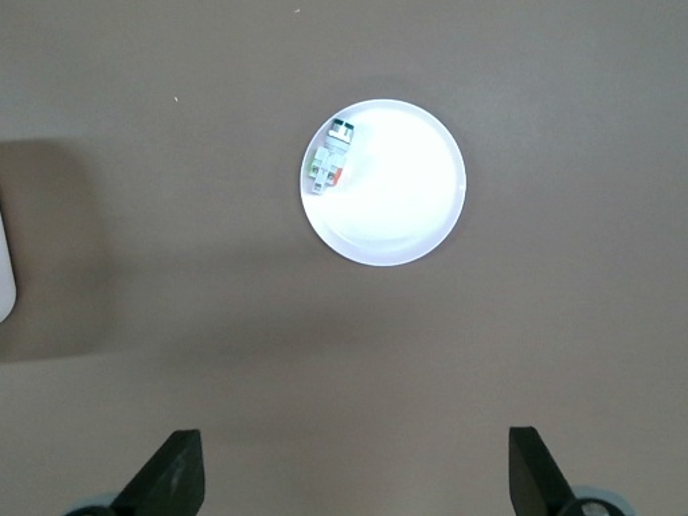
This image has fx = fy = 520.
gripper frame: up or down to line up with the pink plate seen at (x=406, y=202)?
Move the gripper up.
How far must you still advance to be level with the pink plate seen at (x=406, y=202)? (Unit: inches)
17.4in ahead.
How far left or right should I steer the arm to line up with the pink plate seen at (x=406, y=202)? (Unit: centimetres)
It's 3.4cm right.
